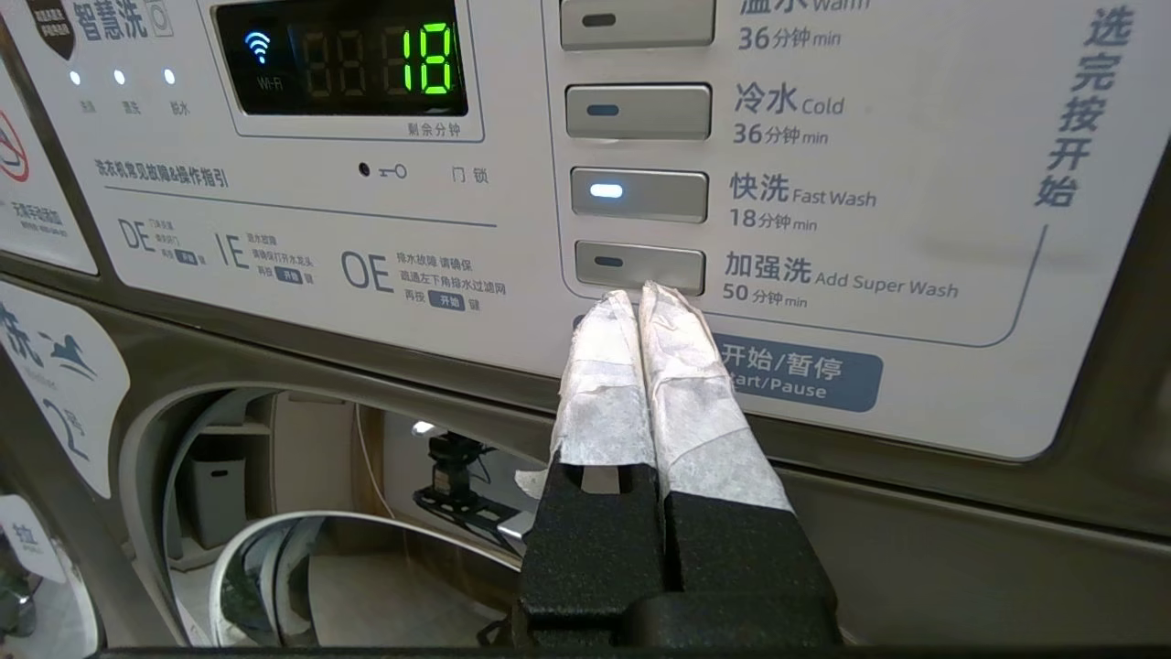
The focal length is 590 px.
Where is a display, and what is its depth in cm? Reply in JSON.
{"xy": [323, 56], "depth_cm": 14.4}
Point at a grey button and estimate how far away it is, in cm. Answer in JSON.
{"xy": [611, 111], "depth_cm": 11.9}
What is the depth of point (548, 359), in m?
0.16
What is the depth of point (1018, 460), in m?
0.12
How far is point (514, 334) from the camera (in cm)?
15.8
